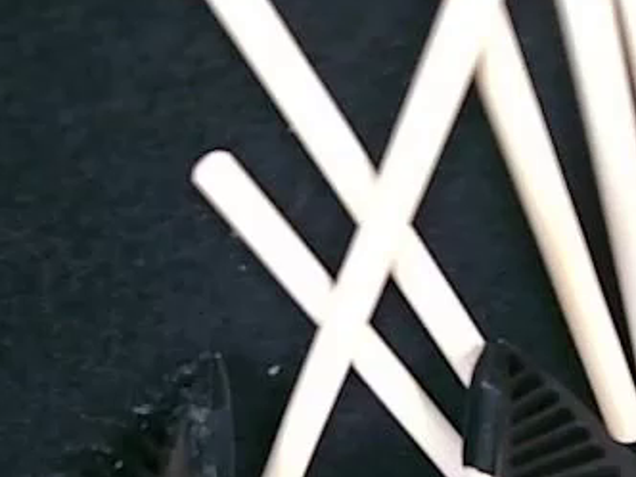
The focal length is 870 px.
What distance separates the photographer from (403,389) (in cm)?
13.0

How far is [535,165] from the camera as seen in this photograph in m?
0.117

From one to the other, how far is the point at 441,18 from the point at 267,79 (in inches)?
0.90

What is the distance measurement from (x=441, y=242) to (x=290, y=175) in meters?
0.024

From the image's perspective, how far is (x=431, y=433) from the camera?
133 mm

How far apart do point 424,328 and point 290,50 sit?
0.046m

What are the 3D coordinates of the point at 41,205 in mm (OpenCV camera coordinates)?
(-37, -4, 115)

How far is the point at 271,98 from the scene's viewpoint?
4.44 inches

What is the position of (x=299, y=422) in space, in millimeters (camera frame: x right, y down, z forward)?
(-3, 28, 130)

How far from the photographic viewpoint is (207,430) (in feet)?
0.377

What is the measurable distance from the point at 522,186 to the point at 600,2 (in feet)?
0.082

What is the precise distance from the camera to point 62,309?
121 mm

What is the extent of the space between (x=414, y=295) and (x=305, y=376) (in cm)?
2.0

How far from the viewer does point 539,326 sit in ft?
0.424

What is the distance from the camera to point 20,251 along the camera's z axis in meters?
0.118

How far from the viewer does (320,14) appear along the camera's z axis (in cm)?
10.9

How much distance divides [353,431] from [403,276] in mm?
28

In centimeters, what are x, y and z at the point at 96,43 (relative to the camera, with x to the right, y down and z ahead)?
(-2.7, -2.4, 10.8)
